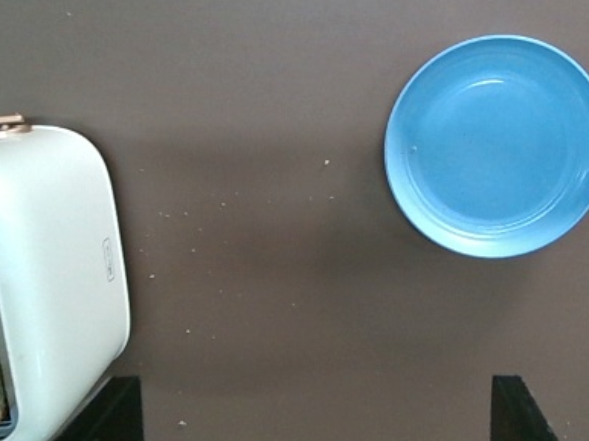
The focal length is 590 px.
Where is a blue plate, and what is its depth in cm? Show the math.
Location: (498, 139)
Edge pixels: (498, 35), (498, 257)
Span in pixels = 257 - 35 = 222 px
True span ≈ 19.6 cm
Distance from the camera = focal length × true span / span in pixels = 590 × 19.6 / 222 = 52.1 cm
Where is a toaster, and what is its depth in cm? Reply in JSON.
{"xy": [12, 197], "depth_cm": 39.0}
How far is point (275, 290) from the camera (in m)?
0.563
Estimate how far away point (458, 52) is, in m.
0.504
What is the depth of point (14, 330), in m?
0.393
